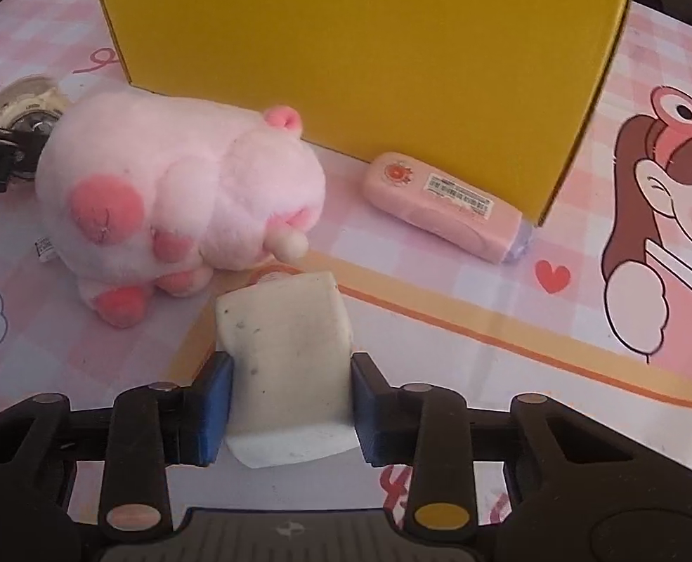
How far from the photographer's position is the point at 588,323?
203mm

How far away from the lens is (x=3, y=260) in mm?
214

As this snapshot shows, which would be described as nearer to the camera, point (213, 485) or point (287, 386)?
point (287, 386)

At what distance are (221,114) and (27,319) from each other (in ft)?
0.407

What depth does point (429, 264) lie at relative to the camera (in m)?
0.217

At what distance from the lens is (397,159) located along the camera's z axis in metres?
0.220

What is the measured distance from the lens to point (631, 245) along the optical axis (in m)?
0.224

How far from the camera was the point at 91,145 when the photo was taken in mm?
145

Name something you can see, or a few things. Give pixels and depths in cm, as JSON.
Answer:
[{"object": "plush toy", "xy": [176, 208], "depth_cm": 15.3}, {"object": "box", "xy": [361, 53], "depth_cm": 19.0}, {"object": "white sponge block", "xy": [282, 362], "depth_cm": 13.8}]

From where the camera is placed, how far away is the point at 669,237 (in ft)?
0.742

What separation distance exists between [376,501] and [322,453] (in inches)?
1.76

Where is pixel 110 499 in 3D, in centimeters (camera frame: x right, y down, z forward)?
(-3.0, 2.9, 6.0)

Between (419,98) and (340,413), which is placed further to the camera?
(419,98)

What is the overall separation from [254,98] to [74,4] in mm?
240

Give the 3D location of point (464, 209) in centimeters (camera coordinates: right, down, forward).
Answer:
(4.9, -2.9, 21.1)

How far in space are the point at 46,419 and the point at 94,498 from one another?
103 mm

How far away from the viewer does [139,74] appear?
26.5 centimetres

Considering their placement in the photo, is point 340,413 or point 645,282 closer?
point 340,413
